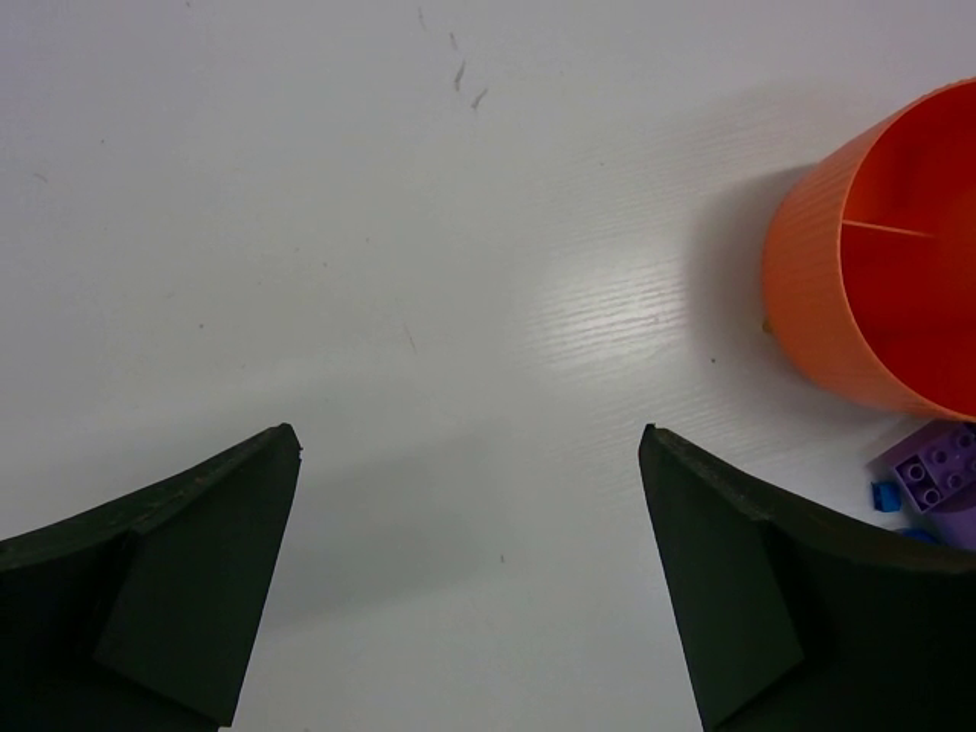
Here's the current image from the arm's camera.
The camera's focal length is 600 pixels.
Question: What is the Euclidean distance from the gripper fingertips to the orange bowl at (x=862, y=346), in mm? A rough figure will do. Digits only.
Answer: 196

